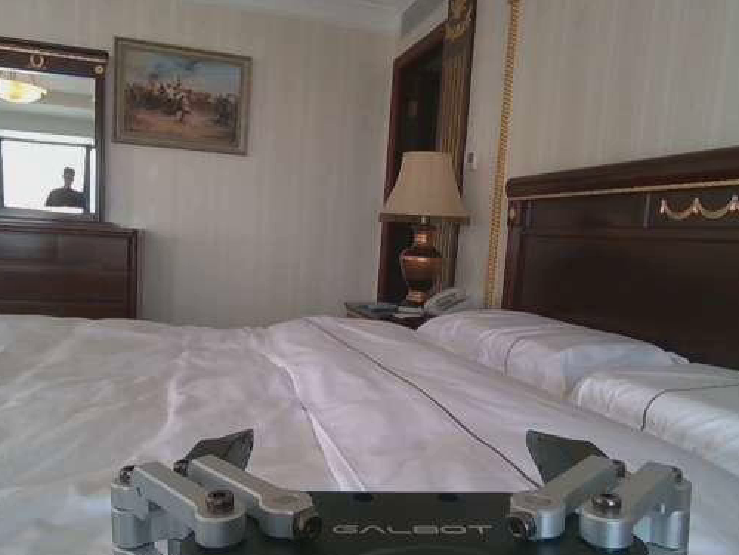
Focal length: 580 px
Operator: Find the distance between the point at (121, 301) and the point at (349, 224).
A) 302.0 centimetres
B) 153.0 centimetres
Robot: B)
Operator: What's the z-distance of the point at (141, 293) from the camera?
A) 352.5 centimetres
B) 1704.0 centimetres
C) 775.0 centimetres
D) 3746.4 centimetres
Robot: A)
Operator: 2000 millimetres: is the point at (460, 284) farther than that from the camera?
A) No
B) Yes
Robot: B)
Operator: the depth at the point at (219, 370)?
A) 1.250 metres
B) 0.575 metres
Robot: A)
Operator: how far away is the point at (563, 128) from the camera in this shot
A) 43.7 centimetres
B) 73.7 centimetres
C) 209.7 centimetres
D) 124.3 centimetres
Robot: C)
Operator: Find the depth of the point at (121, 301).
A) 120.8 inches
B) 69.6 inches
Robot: A)
